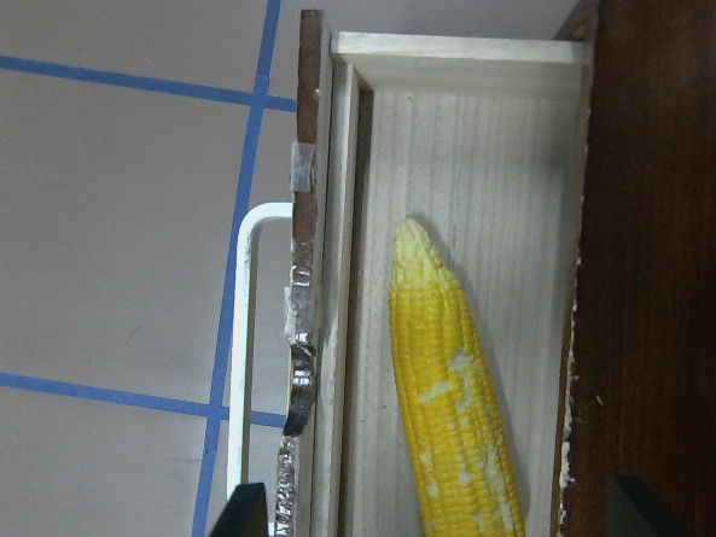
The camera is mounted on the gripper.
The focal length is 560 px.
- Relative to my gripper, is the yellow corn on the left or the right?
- Right.
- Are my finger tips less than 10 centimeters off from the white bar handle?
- No.
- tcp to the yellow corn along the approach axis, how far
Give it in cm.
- 10.7 centimeters.
